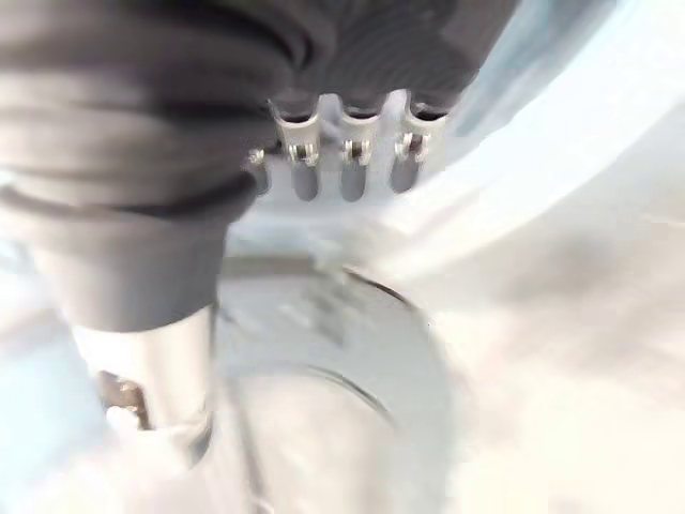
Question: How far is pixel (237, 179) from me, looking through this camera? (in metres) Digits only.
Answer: 0.068

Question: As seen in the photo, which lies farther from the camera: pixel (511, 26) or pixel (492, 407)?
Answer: pixel (492, 407)

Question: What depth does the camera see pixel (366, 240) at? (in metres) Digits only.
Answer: 0.287

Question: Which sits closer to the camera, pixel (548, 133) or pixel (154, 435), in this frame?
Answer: pixel (154, 435)

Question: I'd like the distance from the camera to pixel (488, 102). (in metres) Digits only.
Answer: 0.248

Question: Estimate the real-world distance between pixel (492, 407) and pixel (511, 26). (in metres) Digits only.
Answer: 0.488

